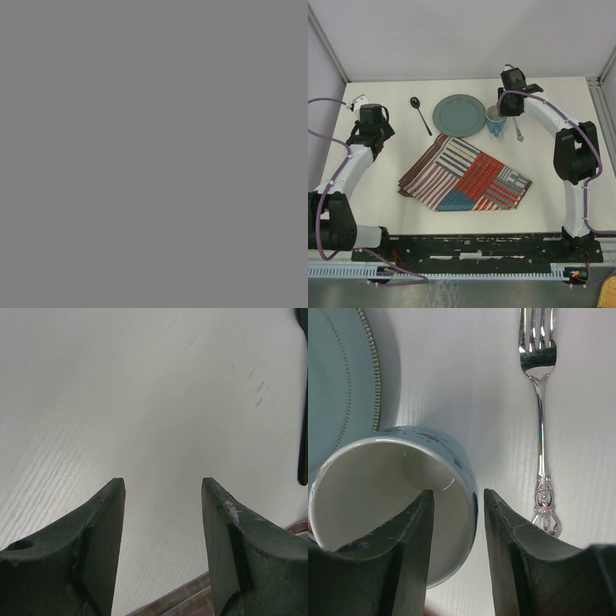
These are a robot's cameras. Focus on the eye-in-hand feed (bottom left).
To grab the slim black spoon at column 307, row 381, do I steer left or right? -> That's right.
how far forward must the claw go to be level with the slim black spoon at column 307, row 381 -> About 16.6 cm along the axis.
